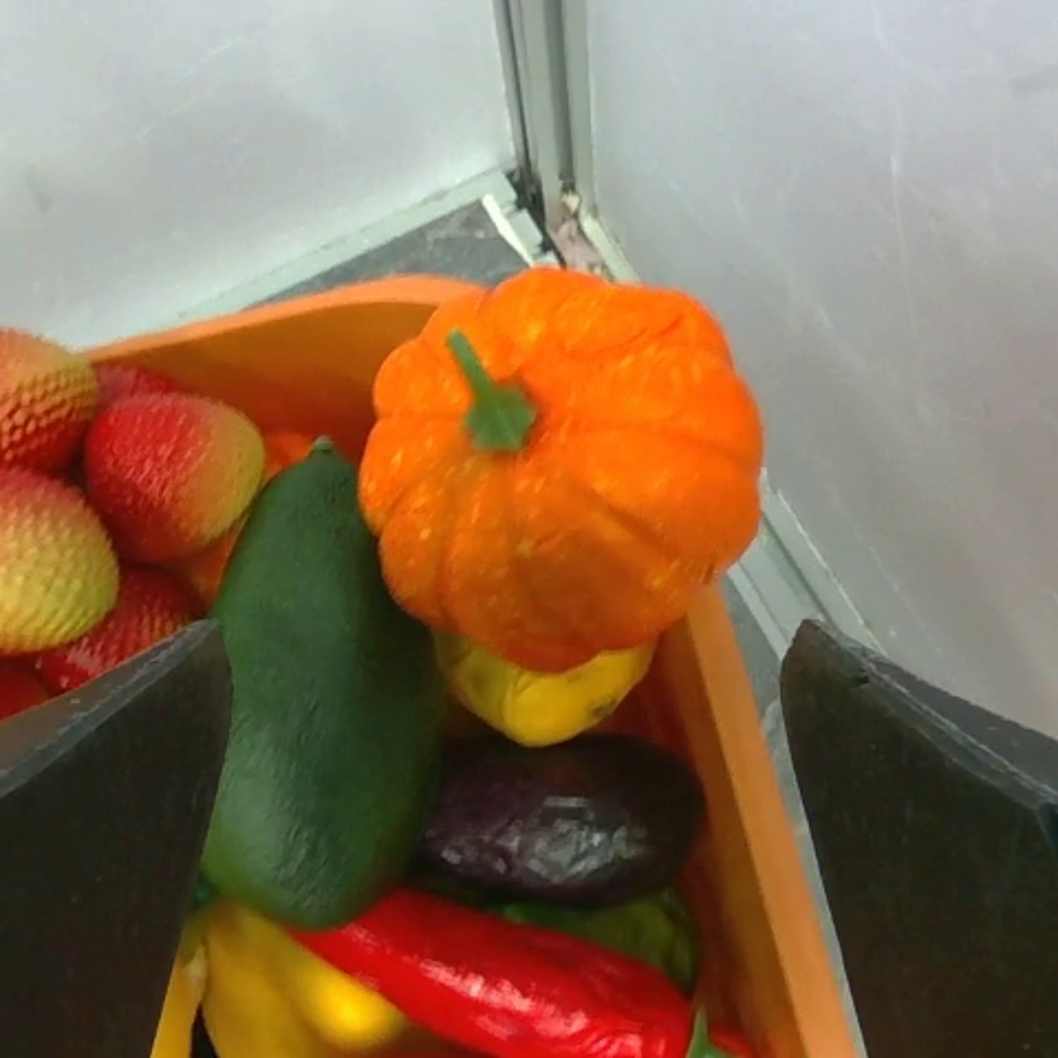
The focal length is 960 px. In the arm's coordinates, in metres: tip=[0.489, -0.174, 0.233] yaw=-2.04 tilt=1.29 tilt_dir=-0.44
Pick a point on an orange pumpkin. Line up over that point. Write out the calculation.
Orange pumpkin: pixel (569, 497)
Spot straight below the gripper: (541, 735)
Offset right in the picture ≈ 0.011 m
Offset up in the picture ≈ 0.026 m
Picture right, in the arm's axes = (cos(yaw), sin(yaw)) = (cos(-2.04), sin(-2.04)) = (-0.452, -0.892)
Picture up, in the arm's axes = (-sin(yaw), cos(yaw)) = (0.892, -0.452)
Move = offset right × picture right + offset up × picture up = 0.011 × (-0.452, -0.892) + 0.026 × (0.892, -0.452) = (0.018, -0.022) m
Goal = tip + move = (0.489, -0.174) + (0.018, -0.022) = (0.507, -0.196) m
Distance to move = √(0.018² + (-0.022)²) = 0.028 m
Lined up already (within 0.02 m)? 0.028 ≥ 0.02, so no
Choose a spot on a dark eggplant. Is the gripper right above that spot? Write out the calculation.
Dark eggplant: pixel (558, 818)
Spot straight below the gripper: (541, 735)
Offset right in the picture ≈ 0.003 m
Offset up in the picture ≈ -0.017 m
Picture right, in the arm's axes = (cos(yaw), sin(yaw)) = (cos(-2.04), sin(-2.04)) = (-0.452, -0.892)
Picture up, in the arm's axes = (-sin(yaw), cos(yaw)) = (0.892, -0.452)
Move = offset right × picture right + offset up × picture up = 0.003 × (-0.452, -0.892) + (-0.017) × (0.892, -0.452) = (-0.017, 0.005) m
Goal = tip + move = (0.489, -0.174) + (-0.017, 0.005) = (0.472, -0.169) m
Distance to move = √((-0.017)² + 0.005²) = 0.018 m
Lined up (within 0.02 m)? 0.018 < 0.02, so yes
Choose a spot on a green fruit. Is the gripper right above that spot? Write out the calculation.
Green fruit: pixel (322, 682)
Spot straight below the gripper: (541, 735)
Offset right in the picture ≈ -0.039 m
Offset up in the picture ≈ 0.002 m
Picture right, in the arm's axes = (cos(yaw), sin(yaw)) = (cos(-2.04), sin(-2.04)) = (-0.452, -0.892)
Picture up, in the arm's axes = (-sin(yaw), cos(yaw)) = (0.892, -0.452)
Move = offset right × picture right + offset up × picture up = -0.039 × (-0.452, -0.892) + 0.002 × (0.892, -0.452) = (0.019, 0.034) m
Goal = tip + move = (0.489, -0.174) + (0.019, 0.034) = (0.508, -0.140) m
Distance to move = √(0.019² + 0.034²) = 0.039 m
Lined up (within 0.02 m)? 0.039 ≥ 0.02, so no
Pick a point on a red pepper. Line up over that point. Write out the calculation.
Red pepper: pixel (514, 981)
Spot straight below the gripper: (541, 735)
Offset right in the picture ≈ -0.006 m
Offset up in the picture ≈ -0.051 m
Picture right, in the arm's axes = (cos(yaw), sin(yaw)) = (cos(-2.04), sin(-2.04)) = (-0.452, -0.892)
Picture up, in the arm's axes = (-sin(yaw), cos(yaw)) = (0.892, -0.452)
Move = offset right × picture right + offset up × picture up = -0.006 × (-0.452, -0.892) + (-0.051) × (0.892, -0.452) = (-0.043, 0.028) m
Goal = tip + move = (0.489, -0.174) + (-0.043, 0.028) = (0.446, -0.146) m
Distance to move = √((-0.043)² + 0.028²) = 0.051 m
Lined up already (within 0.02 m)? 0.051 ≥ 0.02, so no
